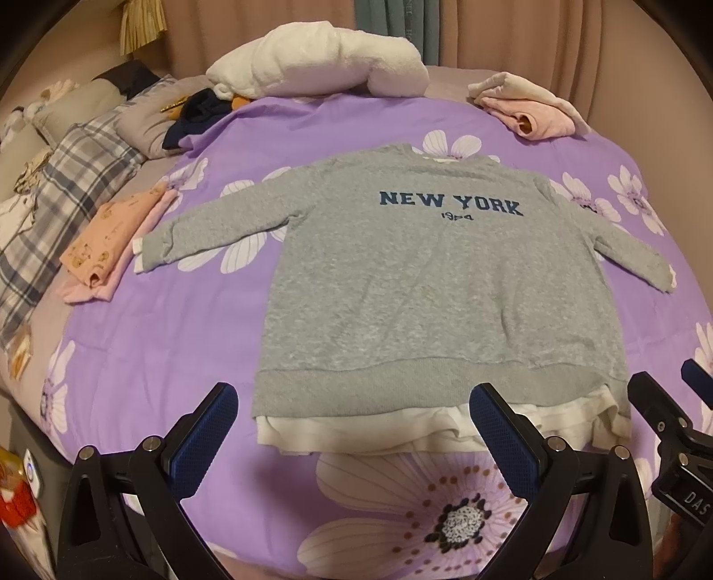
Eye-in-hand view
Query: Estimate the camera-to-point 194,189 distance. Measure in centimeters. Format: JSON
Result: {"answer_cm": 43.7}
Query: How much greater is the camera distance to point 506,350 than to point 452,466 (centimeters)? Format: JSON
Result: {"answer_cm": 4.1}
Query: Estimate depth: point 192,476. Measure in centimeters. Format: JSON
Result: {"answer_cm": 6.3}
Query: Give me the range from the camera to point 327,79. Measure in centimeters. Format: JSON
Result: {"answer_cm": 45.0}
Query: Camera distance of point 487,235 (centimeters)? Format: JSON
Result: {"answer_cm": 31.6}
